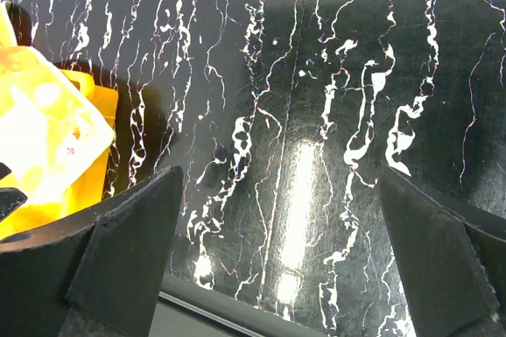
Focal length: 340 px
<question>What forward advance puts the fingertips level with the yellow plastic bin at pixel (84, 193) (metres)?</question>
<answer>0.142</answer>
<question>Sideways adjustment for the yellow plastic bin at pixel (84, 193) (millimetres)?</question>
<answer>left: 255</answer>
